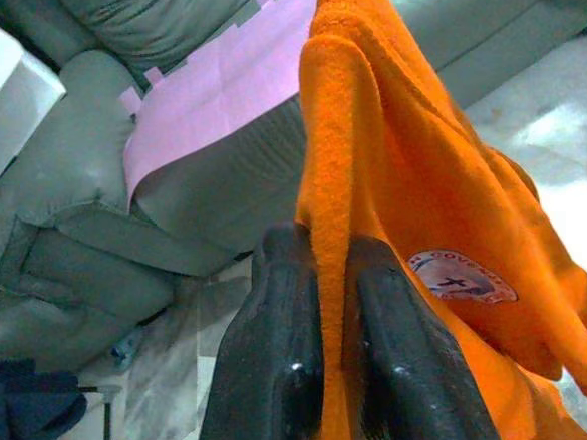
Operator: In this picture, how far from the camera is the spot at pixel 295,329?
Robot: 61 mm
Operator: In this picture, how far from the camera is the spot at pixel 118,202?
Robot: 807 mm
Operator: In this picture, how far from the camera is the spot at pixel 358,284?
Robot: 70 mm
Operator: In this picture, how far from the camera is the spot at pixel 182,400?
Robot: 1066 mm
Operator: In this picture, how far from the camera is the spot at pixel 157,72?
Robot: 1026 mm
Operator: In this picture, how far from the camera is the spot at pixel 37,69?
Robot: 860 mm
